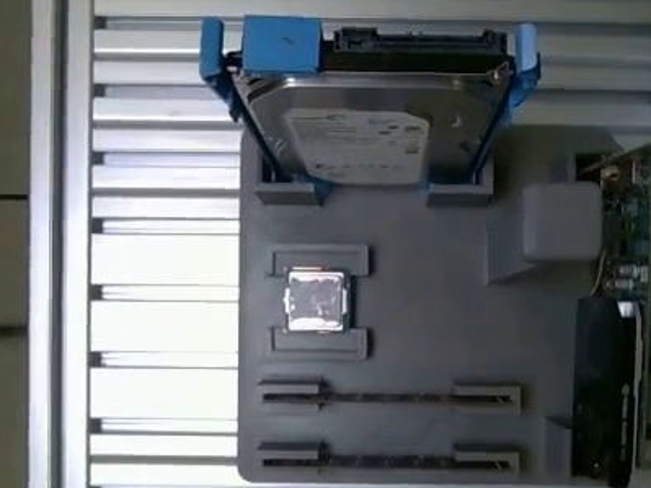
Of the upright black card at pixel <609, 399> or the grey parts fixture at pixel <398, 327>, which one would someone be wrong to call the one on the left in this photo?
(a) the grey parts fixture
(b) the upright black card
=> (b)
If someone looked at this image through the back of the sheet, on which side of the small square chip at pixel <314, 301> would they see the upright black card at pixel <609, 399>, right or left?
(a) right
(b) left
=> (b)
